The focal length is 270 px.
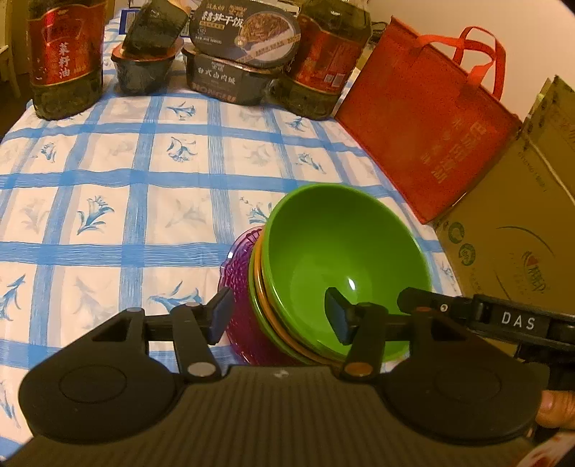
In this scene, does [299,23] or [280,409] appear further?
[299,23]

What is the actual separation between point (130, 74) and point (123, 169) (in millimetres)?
219

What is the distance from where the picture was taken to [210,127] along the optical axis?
42.8cm

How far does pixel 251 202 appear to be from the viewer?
36.5 centimetres

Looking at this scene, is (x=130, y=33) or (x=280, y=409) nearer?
(x=280, y=409)

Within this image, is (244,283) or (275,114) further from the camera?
(275,114)

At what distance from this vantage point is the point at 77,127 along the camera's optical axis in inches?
13.16

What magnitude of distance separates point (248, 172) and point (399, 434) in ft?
1.269

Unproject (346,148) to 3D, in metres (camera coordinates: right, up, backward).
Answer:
(0.138, 0.165, -0.529)

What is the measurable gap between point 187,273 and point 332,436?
26.4 cm

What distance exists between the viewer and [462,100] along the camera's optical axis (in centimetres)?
33.5

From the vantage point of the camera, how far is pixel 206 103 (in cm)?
46.7

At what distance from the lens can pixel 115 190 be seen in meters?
0.301

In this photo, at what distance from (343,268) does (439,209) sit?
1.062 feet

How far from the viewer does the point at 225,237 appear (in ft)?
1.049

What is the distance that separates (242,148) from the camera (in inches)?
16.63

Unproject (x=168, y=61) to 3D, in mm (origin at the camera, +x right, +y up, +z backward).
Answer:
(-212, 313, -403)

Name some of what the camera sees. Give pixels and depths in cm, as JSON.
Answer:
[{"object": "blue-checked tablecloth", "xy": [108, 172], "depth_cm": 31.1}, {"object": "purple ribbed plate", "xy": [239, 273], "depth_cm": 25.0}]
